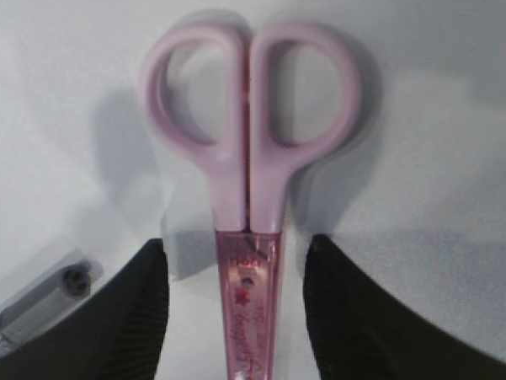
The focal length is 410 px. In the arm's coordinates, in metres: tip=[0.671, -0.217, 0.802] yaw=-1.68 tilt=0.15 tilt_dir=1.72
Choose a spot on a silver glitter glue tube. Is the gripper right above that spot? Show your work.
Silver glitter glue tube: at (25, 312)
Where the gripper would land: (233, 248)
Error right in the picture ≈ -0.064 m
Error up in the picture ≈ -0.023 m
Picture right, in the arm's axes = (cos(yaw), sin(yaw)) = (cos(-1.68), sin(-1.68)) = (-0.109, -0.994)
Picture up, in the arm's axes = (-sin(yaw), cos(yaw)) = (0.994, -0.109)
Move = error right × picture right + error up × picture up = -0.064 × (-0.109, -0.994) + (-0.023) × (0.994, -0.109) = (-0.016, 0.066) m
Target = tip + move = (0.671, -0.217) + (-0.016, 0.066) = (0.655, -0.151) m
Distance to move = √((-0.016)² + 0.066²) = 0.068 m
Lined up (within 0.02 m)? 0.068 ≥ 0.02, so no
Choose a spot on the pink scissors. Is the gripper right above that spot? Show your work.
Pink scissors: at (249, 168)
Where the gripper would land: (233, 248)
Error right in the picture ≈ 0.004 m
Error up in the picture ≈ 0.026 m
Picture right, in the arm's axes = (cos(yaw), sin(yaw)) = (cos(-1.68), sin(-1.68)) = (-0.109, -0.994)
Picture up, in the arm's axes = (-sin(yaw), cos(yaw)) = (0.994, -0.109)
Move = error right × picture right + error up × picture up = 0.004 × (-0.109, -0.994) + 0.026 × (0.994, -0.109) = (0.025, -0.007) m
Target = tip + move = (0.671, -0.217) + (0.025, -0.007) = (0.696, -0.224) m
Distance to move = √(0.025² + (-0.007)²) = 0.026 m
Lined up (within 0.02 m)? 0.026 ≥ 0.02, so no
